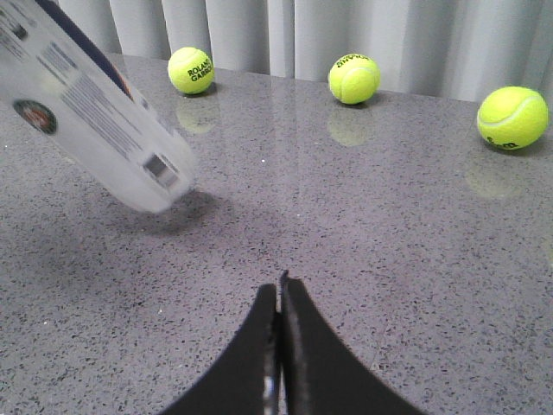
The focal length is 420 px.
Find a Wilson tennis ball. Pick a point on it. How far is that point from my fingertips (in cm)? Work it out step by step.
Where the fingertips would meet: at (284, 314), depth ≈ 11.7 cm
Wilson tennis ball: at (191, 71), depth ≈ 62.4 cm
Forward = object depth − fingertip depth = 62.4 − 11.7 = 50.7 cm
Right of the fingertips ≈ -12.3 cm
Down from the fingertips ≈ -21.6 cm
Distance = √(forward² + right² + down²) = √(50.7² + (-12.3)² + (-21.6)²) = 56.5 cm
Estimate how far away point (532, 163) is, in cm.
45.3
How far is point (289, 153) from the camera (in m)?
0.494
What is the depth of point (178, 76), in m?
0.629
